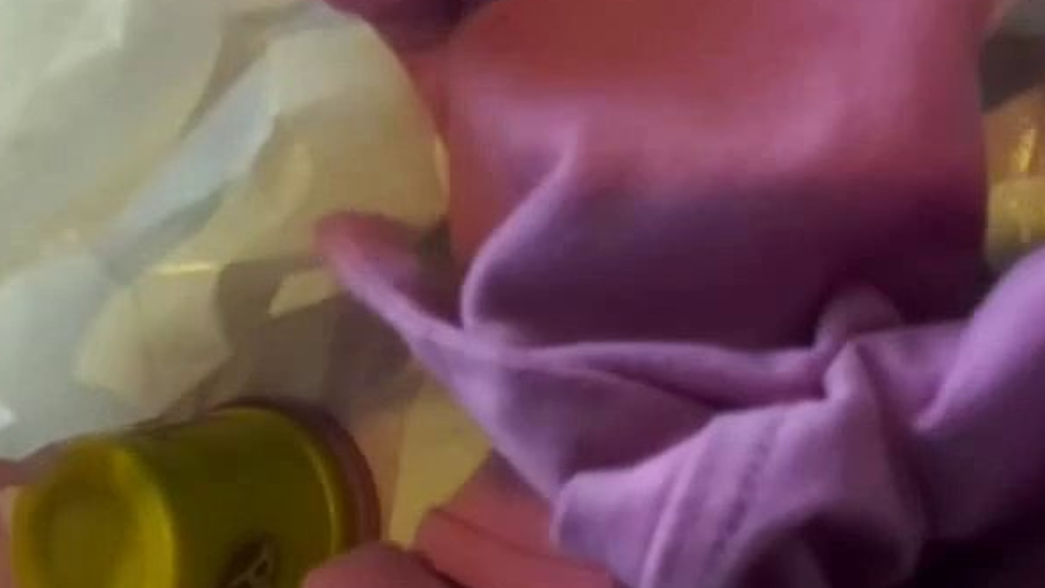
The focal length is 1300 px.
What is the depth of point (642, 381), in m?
0.141
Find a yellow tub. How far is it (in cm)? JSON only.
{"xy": [192, 530], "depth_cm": 22.1}
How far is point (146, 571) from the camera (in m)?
0.220
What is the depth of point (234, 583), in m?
0.232
